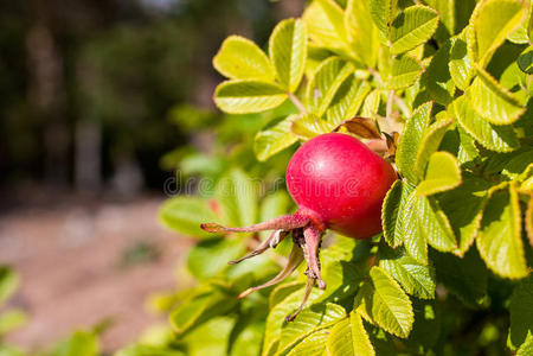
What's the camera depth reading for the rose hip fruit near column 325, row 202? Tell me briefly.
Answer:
The camera is 156 mm from the rose hip fruit near column 325, row 202.
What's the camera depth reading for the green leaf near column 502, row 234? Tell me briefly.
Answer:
The camera is 134 mm from the green leaf near column 502, row 234.
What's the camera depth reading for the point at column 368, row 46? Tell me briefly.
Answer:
The camera is 191 mm from the point at column 368, row 46.
